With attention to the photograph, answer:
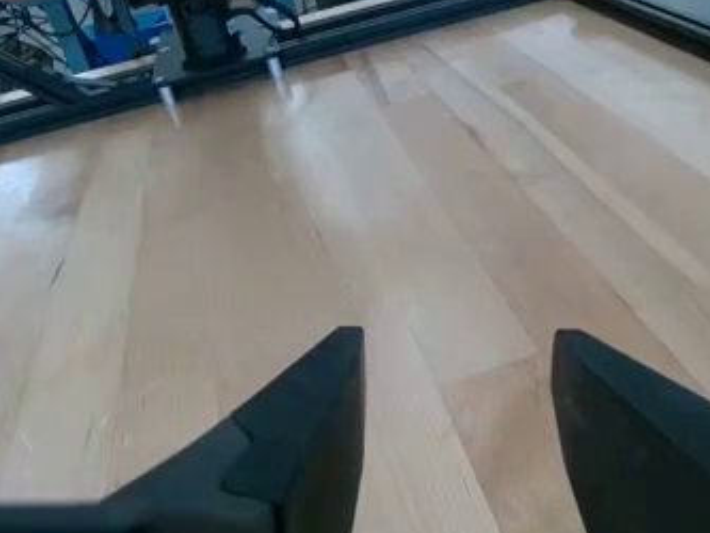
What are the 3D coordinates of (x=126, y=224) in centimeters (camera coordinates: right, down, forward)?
(-16.3, -3.0, 50.8)

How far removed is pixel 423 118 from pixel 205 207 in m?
0.180

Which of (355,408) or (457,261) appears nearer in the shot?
(355,408)

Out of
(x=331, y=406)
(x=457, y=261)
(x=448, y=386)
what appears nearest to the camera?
(x=331, y=406)

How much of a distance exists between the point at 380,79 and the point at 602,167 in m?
0.276

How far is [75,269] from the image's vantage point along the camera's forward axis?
1.549ft

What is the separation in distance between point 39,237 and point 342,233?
244mm

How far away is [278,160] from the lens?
53.8cm

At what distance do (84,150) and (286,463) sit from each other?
0.660 meters

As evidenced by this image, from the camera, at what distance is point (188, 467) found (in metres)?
0.065

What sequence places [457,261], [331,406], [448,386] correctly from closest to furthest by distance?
[331,406], [448,386], [457,261]

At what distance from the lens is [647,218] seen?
0.366 meters

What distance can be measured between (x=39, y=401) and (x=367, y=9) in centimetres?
55.8

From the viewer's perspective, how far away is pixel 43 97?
2.418ft

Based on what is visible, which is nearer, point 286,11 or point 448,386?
point 448,386

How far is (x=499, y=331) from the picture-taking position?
12.71 inches

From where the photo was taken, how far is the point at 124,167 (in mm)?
604

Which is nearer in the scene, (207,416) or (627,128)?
(207,416)

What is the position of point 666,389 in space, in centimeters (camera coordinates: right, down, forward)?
(3.7, 1.5, 7.9)

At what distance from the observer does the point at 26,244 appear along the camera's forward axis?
521 mm

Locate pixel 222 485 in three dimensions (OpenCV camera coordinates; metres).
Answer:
(-0.011, 0.019, 0.061)

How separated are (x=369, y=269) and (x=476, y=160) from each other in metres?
0.128

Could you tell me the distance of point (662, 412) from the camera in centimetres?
7.3
